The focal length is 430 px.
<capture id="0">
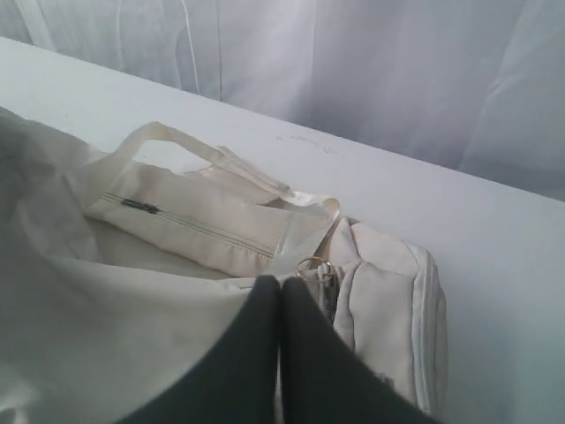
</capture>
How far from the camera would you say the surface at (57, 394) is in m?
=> 0.332 m
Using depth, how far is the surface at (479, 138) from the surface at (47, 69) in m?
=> 0.695 m
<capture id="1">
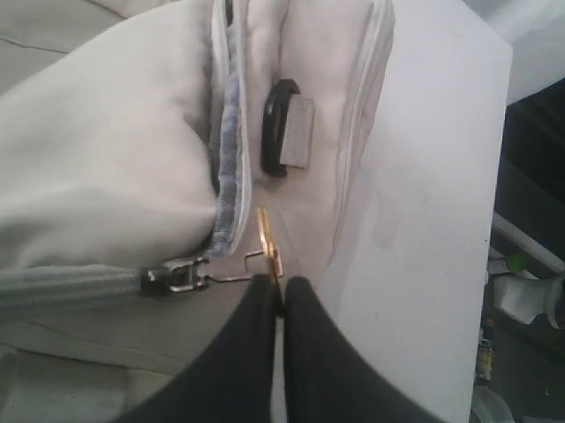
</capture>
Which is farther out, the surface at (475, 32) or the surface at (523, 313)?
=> The surface at (523, 313)
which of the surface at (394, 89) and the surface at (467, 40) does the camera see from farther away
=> The surface at (467, 40)
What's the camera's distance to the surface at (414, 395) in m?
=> 0.370 m
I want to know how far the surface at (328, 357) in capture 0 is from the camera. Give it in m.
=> 0.077 m
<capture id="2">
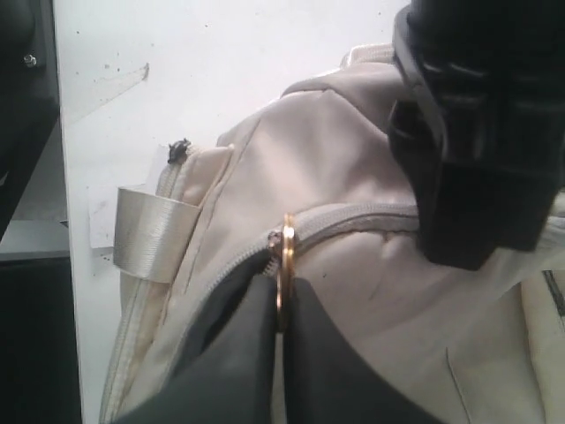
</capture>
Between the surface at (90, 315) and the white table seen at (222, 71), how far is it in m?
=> 0.229 m
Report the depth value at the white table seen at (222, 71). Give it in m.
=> 0.394 m
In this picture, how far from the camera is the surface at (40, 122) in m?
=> 0.368 m
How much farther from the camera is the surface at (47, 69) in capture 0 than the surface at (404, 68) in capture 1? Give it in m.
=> 0.235 m
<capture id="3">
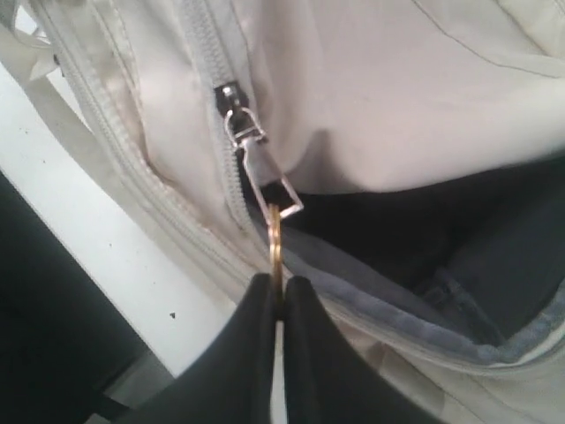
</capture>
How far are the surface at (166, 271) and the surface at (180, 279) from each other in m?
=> 0.012 m
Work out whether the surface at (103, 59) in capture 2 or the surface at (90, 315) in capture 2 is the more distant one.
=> The surface at (103, 59) in capture 2
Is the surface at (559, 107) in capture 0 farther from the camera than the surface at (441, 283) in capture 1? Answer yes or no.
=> Yes
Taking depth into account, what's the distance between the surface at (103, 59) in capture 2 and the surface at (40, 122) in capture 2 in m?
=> 0.075 m
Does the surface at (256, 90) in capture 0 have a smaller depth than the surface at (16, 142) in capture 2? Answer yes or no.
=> No
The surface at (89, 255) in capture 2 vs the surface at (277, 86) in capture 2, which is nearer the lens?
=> The surface at (89, 255) in capture 2
